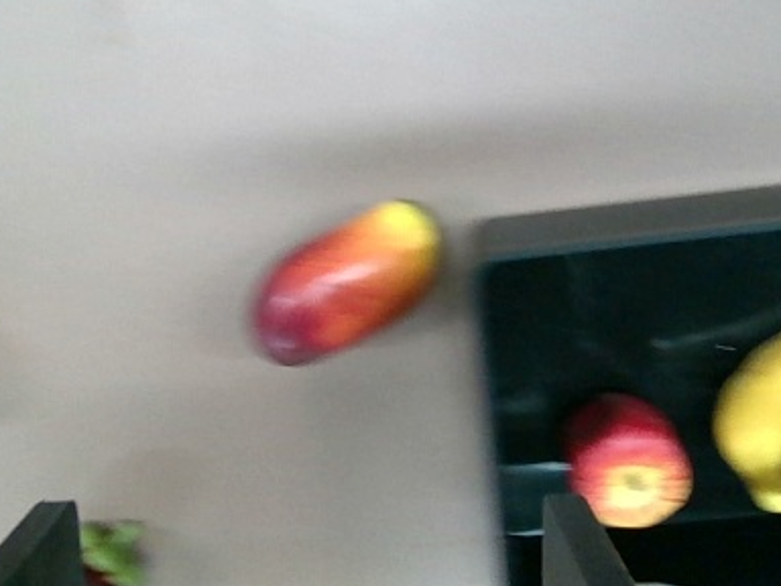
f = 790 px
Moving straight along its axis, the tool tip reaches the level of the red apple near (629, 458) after 27 centimeters.
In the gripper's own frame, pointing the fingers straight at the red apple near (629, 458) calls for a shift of 16 centimeters to the right and 10 centimeters down.
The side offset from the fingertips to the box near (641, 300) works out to 18 centimeters to the right.
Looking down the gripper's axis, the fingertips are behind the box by 32 centimeters.
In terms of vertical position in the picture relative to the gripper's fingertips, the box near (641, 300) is further up.
